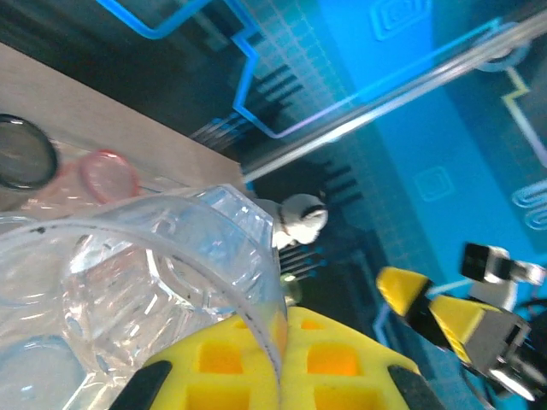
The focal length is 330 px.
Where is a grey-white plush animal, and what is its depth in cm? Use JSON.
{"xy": [298, 218], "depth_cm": 76.2}
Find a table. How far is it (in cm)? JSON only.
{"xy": [94, 111], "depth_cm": 56.6}
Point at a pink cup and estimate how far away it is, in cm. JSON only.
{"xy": [106, 175], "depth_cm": 30.3}
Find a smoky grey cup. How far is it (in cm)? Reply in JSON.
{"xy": [21, 163], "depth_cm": 24.1}
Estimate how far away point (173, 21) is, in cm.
51.9
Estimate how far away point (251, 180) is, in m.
1.058
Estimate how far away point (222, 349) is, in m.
0.070
